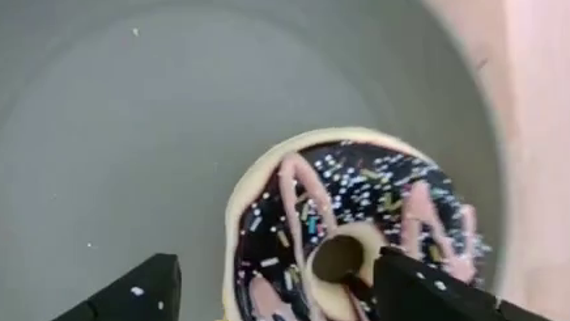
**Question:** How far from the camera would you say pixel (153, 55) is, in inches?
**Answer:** 5.6 in

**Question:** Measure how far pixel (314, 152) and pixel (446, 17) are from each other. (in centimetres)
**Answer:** 7.5 cm

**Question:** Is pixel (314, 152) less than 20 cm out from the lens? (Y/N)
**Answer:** Y

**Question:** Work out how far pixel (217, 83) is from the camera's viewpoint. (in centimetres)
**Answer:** 14.4 cm

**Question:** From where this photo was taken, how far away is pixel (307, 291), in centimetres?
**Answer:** 12.3 cm

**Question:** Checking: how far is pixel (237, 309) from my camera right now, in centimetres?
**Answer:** 12.5 cm

